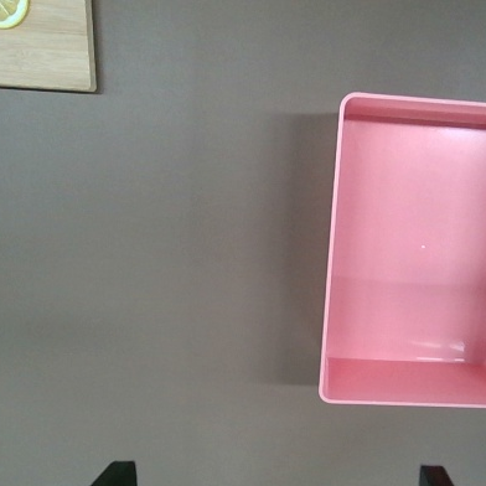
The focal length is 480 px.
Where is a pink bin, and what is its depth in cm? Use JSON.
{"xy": [448, 254], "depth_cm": 59.0}
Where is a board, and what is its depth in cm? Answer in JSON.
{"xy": [0, 45], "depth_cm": 48.9}
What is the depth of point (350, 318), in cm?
60.9
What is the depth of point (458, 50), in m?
0.521
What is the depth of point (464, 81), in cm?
53.1
